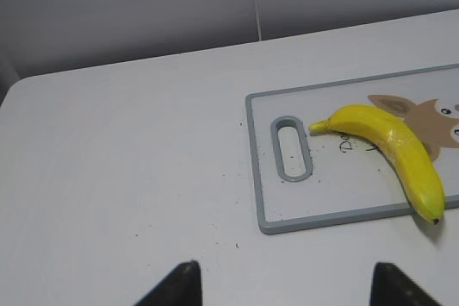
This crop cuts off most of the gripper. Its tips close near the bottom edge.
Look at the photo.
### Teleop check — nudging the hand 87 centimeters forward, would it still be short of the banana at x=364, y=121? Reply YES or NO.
NO

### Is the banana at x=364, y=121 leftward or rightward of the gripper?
right

